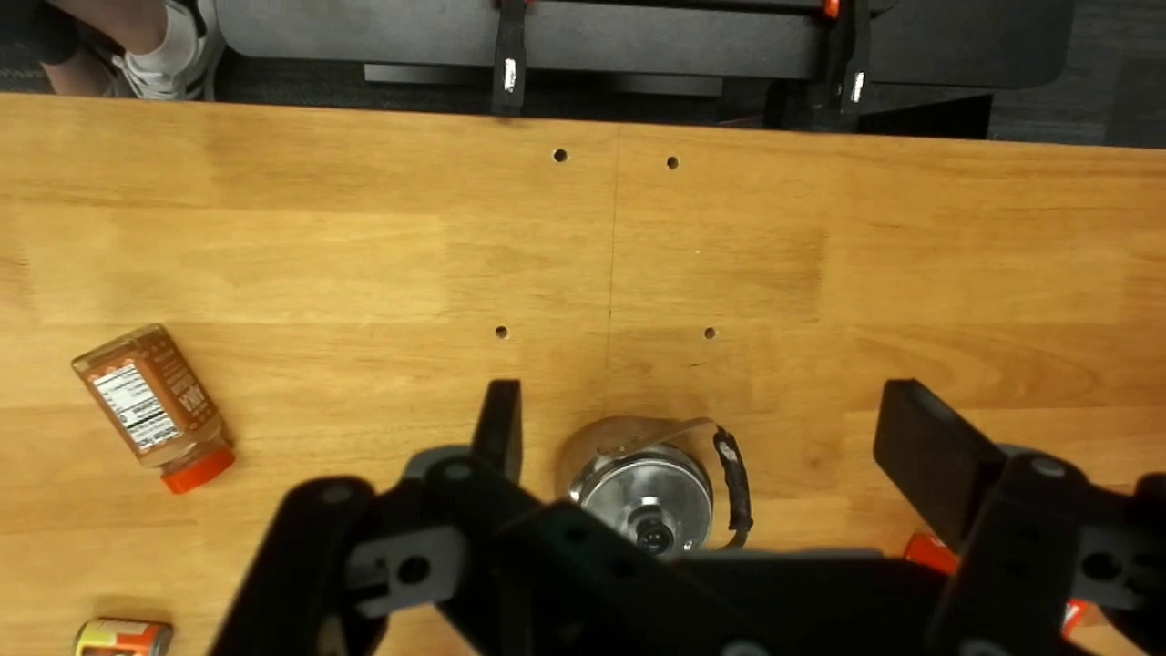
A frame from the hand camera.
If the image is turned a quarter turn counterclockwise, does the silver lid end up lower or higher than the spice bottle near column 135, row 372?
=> Higher
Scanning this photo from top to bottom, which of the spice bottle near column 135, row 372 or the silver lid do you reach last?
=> The silver lid
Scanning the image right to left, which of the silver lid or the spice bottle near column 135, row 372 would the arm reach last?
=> The spice bottle
